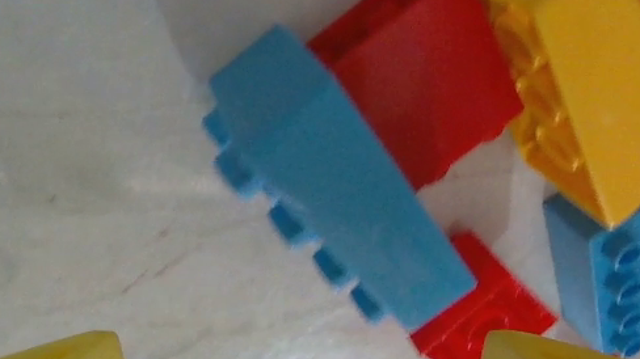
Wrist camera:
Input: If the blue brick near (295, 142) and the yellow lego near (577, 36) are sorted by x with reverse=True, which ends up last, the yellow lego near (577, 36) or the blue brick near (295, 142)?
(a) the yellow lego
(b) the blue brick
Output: b
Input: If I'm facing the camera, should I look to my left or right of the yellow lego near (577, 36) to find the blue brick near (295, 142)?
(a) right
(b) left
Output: a
